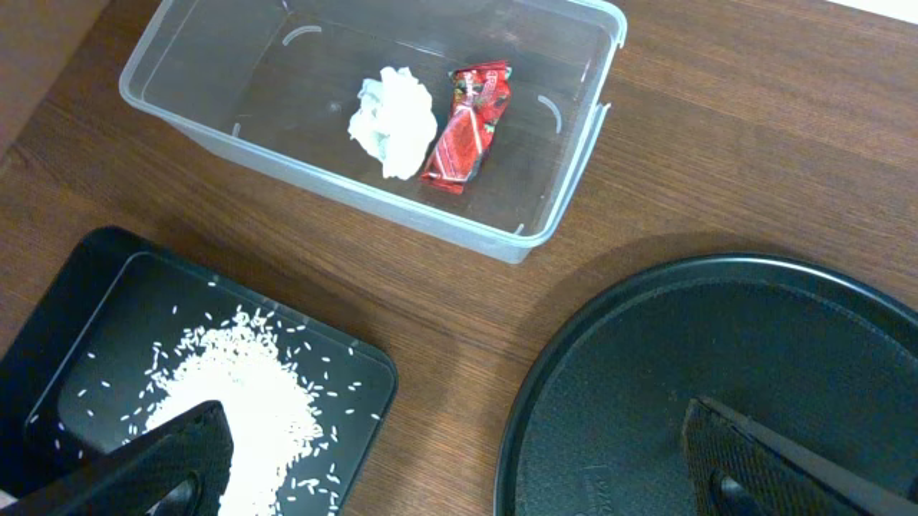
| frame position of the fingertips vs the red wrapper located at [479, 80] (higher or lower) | lower |
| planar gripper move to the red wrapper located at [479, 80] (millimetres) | right by 17 and up by 35 |
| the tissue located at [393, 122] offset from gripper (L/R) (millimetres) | left by 52 |
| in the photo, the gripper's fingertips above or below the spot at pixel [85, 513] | above |
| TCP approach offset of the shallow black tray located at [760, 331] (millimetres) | 221 |
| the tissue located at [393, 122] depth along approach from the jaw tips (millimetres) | 308 |
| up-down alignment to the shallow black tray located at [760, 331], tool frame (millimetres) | down by 132 |
